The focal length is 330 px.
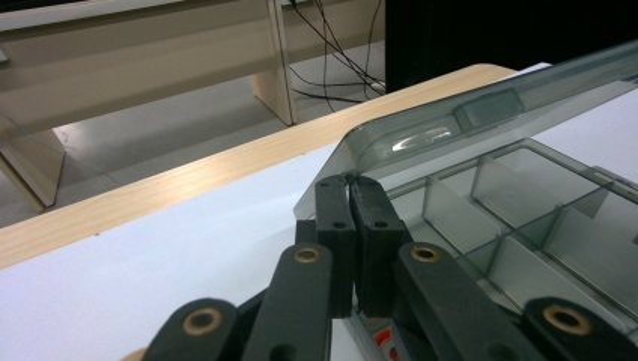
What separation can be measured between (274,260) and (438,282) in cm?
18.6

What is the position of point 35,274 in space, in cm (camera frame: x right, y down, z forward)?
(-21.5, 7.1, 24.6)

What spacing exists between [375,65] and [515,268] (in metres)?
1.992

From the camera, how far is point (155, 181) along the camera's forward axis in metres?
0.366

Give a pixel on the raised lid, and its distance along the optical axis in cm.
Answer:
(483, 113), 12.7 cm

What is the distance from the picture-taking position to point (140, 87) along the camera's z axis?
1.352 metres

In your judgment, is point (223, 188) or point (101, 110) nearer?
point (223, 188)

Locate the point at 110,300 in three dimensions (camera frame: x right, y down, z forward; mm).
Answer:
(-142, 81, 220)

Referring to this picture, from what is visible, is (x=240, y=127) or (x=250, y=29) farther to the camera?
(x=240, y=127)

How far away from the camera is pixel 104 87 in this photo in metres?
1.285

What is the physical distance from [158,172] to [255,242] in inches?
58.14

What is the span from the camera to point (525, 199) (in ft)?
0.714

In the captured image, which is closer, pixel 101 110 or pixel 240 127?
pixel 101 110

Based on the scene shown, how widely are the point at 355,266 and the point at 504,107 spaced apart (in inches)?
3.71

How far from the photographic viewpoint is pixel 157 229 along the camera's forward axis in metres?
0.273

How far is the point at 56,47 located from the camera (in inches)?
44.98

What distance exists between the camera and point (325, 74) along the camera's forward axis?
227.4 cm

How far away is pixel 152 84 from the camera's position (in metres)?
1.369
